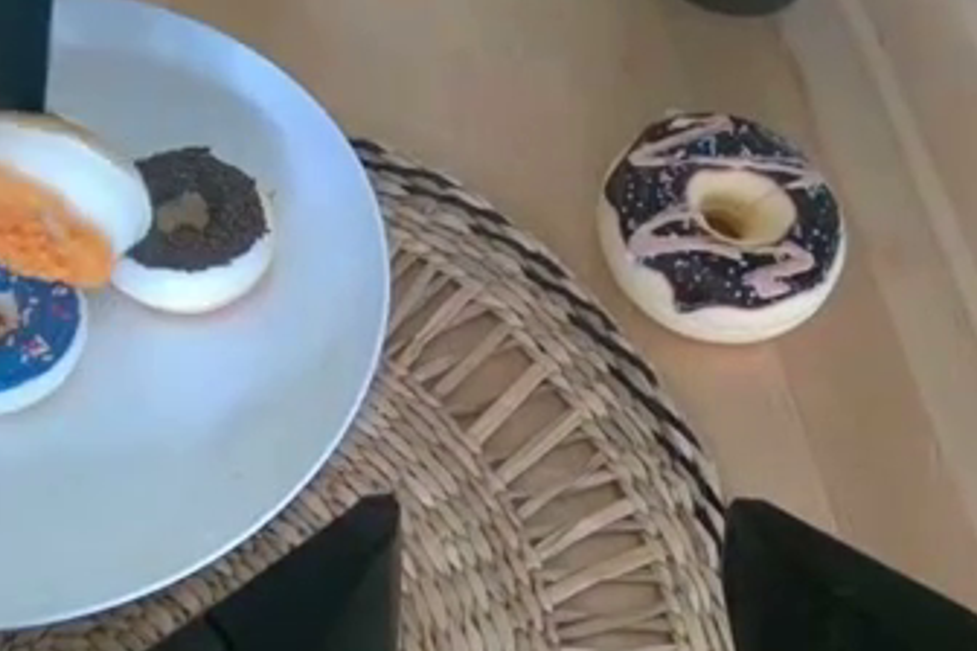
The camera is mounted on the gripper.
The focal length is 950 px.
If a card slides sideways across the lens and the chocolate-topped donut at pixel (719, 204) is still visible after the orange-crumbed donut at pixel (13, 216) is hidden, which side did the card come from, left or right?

Left.

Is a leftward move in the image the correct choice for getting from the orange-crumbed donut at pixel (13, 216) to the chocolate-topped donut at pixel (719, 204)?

No.

